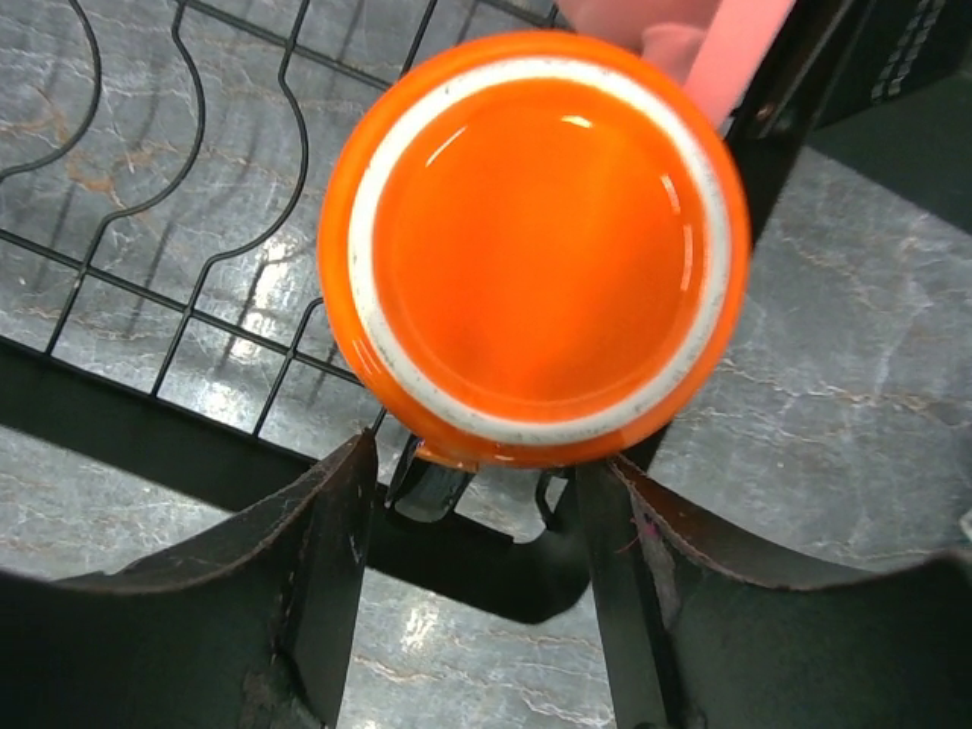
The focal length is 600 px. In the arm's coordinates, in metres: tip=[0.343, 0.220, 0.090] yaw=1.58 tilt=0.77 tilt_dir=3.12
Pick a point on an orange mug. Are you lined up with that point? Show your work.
Orange mug: pixel (535, 231)
Where the gripper would land, going straight down: (475, 448)
Offset right in the picture ≈ 0.011 m
Offset up in the picture ≈ 0.049 m
Picture right, in the arm's axes = (cos(yaw), sin(yaw)) = (cos(1.58), sin(1.58)) = (-0.009, 1.000)
Picture up, in the arm's axes = (-sin(yaw), cos(yaw)) = (-1.000, -0.009)
Move = offset right × picture right + offset up × picture up = 0.011 × (-0.009, 1.000) + 0.049 × (-1.000, -0.009) = (-0.049, 0.011) m
Goal = tip + move = (0.343, 0.220) + (-0.049, 0.011) = (0.294, 0.231) m
Distance to move = √((-0.049)² + 0.011²) = 0.050 m
Lined up (within 0.02 m)? 0.050 ≥ 0.02, so no
